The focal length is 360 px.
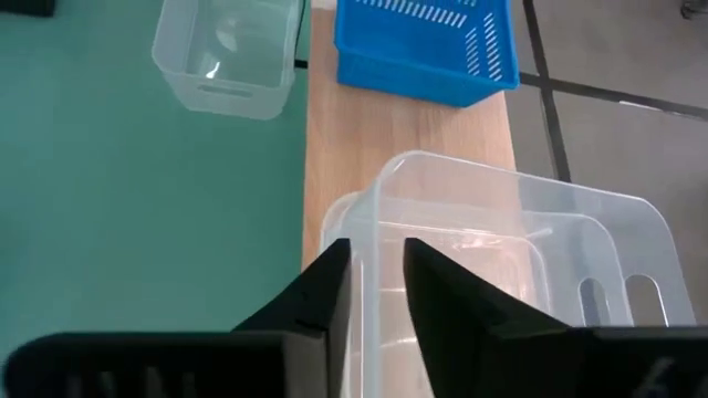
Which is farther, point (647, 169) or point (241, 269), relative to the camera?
point (647, 169)

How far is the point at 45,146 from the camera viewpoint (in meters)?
0.373

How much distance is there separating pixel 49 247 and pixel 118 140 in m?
0.127

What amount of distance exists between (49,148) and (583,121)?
6.993 feet

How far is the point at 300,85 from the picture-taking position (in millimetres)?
478

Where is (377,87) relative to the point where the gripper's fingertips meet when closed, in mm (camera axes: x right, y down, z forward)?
(12, -117, 210)

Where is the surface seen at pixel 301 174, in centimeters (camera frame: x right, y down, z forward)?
(-6.2, -3.1, 44.3)

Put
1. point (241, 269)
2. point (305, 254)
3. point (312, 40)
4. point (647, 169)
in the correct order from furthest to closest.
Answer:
point (647, 169)
point (241, 269)
point (312, 40)
point (305, 254)

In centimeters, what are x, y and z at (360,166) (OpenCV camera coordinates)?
(0.6, -2.7, 30.2)

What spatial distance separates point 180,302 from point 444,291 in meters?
0.362

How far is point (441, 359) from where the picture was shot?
0.076 m

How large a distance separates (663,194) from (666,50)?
1.068 m

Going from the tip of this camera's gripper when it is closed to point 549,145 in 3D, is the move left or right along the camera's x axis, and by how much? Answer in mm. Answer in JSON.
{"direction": "right", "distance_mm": 935}

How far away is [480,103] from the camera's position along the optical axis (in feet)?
1.180

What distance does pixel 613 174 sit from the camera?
5.846 ft

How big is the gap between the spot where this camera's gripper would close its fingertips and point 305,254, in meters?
0.166

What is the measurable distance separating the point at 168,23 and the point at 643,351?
0.456 metres

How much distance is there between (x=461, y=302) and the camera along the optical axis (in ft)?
0.217

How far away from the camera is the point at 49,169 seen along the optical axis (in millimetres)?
368

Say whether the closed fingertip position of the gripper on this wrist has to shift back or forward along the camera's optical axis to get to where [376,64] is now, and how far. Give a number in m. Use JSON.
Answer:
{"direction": "forward", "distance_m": 0.167}

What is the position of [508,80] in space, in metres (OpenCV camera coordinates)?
(0.132, -0.101, 0.304)

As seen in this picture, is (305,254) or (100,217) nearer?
(305,254)

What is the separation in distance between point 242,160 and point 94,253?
6.98 inches

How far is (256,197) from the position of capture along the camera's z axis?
419 millimetres

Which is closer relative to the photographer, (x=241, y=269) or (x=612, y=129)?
(x=241, y=269)

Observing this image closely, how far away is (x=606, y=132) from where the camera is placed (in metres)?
1.861

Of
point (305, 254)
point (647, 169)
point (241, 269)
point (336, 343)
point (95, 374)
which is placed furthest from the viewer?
point (647, 169)
